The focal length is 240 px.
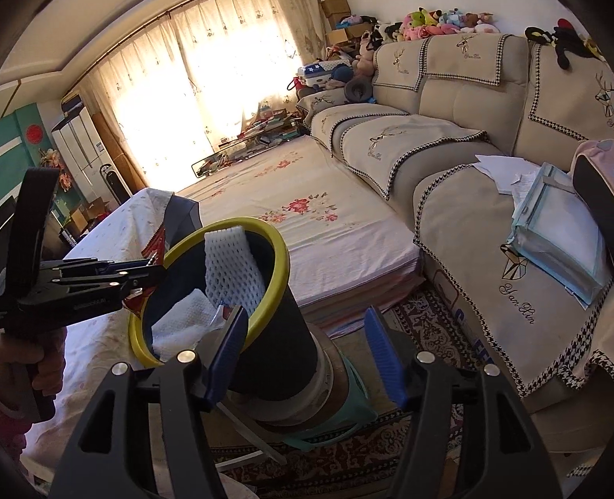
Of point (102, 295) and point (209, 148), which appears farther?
point (209, 148)

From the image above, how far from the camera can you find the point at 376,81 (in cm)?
156.2

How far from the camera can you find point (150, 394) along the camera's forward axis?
57 mm

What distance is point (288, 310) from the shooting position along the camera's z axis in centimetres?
27.7

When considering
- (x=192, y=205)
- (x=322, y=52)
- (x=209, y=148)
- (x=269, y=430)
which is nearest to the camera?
(x=269, y=430)

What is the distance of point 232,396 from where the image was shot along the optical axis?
38.5 centimetres

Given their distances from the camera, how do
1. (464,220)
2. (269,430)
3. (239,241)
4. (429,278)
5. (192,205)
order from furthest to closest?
(429,278), (192,205), (464,220), (269,430), (239,241)

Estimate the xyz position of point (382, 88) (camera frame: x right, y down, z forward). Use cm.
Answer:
(59.7, -127.3, 150.2)

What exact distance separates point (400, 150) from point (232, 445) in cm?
125.4

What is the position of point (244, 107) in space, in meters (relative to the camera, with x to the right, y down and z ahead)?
(-0.716, -1.645, 2.340)

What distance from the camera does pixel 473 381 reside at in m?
0.060

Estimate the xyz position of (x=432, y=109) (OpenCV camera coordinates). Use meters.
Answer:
(0.723, -0.809, 1.065)

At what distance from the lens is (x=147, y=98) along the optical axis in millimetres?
1891

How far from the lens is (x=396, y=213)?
0.972 m

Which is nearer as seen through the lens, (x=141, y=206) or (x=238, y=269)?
(x=238, y=269)

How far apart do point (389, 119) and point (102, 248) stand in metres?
1.254

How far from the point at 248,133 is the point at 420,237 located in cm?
224.9

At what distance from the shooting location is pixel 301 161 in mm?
1750

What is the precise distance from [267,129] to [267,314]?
2.494 metres

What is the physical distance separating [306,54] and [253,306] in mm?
2878

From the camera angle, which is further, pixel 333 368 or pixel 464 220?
pixel 464 220

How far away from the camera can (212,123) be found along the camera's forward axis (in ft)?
7.771

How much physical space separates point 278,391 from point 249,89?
284.3 cm
